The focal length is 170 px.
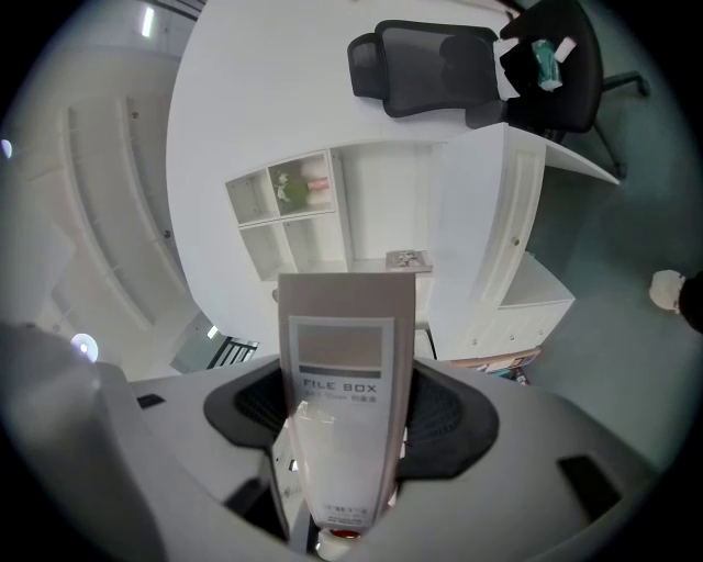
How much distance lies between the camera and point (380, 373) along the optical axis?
0.210 feet

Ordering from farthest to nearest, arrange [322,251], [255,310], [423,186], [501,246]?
[255,310]
[322,251]
[423,186]
[501,246]

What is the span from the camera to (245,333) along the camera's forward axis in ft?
7.321

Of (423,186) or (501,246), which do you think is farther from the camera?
(423,186)

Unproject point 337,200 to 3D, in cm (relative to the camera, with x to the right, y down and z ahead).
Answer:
(-6.1, -36.8, 74.3)

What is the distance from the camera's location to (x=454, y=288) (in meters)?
0.673

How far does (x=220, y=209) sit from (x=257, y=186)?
421mm

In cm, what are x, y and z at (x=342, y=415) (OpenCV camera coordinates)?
(-0.4, 6.4, 6.4)

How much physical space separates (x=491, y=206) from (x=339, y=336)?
1.829ft

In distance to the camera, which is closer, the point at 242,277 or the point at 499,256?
the point at 499,256

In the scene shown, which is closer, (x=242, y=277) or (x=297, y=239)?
(x=297, y=239)

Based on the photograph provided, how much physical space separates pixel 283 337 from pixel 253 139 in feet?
3.974

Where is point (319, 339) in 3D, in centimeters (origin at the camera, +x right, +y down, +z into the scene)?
(-1.3, 2.6, 6.7)

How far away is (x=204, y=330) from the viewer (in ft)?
10.073

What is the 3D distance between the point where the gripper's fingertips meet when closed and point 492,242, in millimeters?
558

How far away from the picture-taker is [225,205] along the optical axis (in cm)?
103.1

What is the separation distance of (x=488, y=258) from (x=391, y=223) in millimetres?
654

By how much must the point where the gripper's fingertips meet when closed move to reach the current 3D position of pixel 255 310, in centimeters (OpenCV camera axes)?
(-111.5, 32.8, 167.7)

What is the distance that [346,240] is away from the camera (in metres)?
0.956

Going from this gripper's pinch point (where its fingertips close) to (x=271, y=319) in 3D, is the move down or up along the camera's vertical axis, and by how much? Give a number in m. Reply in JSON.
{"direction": "down", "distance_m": 0.451}

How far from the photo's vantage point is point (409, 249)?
1.094 m

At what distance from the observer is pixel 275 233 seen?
45.32 inches

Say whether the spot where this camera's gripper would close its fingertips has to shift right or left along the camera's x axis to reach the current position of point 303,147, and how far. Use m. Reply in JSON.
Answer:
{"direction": "left", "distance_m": 0.250}

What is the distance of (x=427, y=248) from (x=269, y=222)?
3.204ft

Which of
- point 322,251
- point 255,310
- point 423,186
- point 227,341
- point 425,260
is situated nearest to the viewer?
point 423,186

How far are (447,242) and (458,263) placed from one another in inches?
5.63

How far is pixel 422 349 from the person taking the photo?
1202 mm
